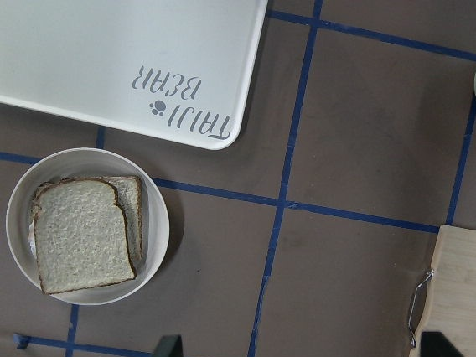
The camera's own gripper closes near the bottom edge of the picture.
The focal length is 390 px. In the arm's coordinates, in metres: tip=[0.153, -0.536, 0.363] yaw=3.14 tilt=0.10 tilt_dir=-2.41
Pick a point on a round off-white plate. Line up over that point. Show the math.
Round off-white plate: at (77, 162)
Going straight down, the gripper lands at: (260, 231)
Gap right in the picture ≈ -0.227 m
Gap up in the picture ≈ 0.097 m
Picture right, in the arm's axes = (cos(yaw), sin(yaw)) = (cos(3.14), sin(3.14)) = (-1.000, 0.002)
Picture up, in the arm's axes = (-sin(yaw), cos(yaw)) = (-0.002, -1.000)
Move = gap right × picture right + gap up × picture up = -0.227 × (-1.000, 0.002) + 0.097 × (-0.002, -1.000) = (0.227, -0.097) m
New position = tip + move = (0.153, -0.536) + (0.227, -0.097) = (0.380, -0.633) m
Length of the move = √(0.227² + (-0.097)²) = 0.247 m
Already lined up (within 0.02 m)? 0.247 ≥ 0.02, so no
